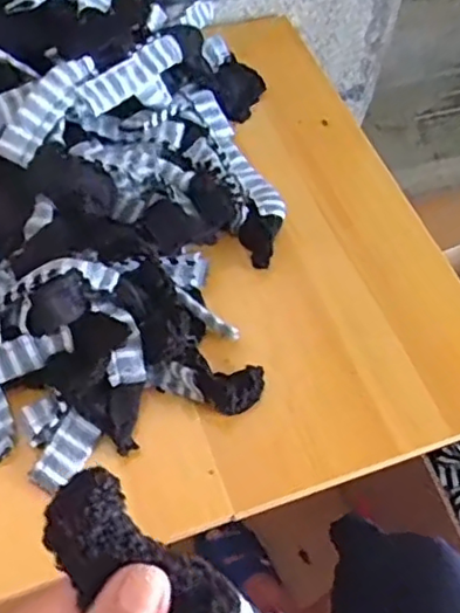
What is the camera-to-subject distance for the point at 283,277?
2.244ft

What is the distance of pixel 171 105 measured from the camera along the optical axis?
754mm

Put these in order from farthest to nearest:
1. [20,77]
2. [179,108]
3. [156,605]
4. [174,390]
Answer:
[179,108] → [20,77] → [174,390] → [156,605]

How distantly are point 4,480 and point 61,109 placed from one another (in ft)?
1.140

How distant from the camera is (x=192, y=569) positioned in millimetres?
240

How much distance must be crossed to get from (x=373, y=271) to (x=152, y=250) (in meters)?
0.229

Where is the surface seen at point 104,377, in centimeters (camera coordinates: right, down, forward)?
(-10.4, 5.9, 58.0)

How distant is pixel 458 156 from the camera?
154.1 cm

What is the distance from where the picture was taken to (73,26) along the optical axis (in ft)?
2.274

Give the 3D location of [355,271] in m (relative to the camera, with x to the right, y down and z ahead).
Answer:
(0.127, -0.035, 0.698)

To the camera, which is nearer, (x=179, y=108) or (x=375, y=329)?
(x=375, y=329)

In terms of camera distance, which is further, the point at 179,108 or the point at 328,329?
the point at 179,108

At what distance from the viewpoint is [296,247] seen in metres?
0.703

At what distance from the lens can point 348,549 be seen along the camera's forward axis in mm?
628

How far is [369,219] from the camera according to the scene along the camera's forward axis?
2.400 feet

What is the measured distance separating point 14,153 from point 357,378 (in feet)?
1.250

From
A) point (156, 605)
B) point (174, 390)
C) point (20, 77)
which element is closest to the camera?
point (156, 605)

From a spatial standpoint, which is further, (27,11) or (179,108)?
(179,108)

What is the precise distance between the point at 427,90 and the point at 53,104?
104.7 cm

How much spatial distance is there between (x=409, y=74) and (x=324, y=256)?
942 millimetres

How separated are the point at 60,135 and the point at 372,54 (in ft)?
2.053

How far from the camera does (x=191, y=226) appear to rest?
66.2cm

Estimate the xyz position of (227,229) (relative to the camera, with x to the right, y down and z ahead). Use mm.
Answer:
(-2, -78, 707)
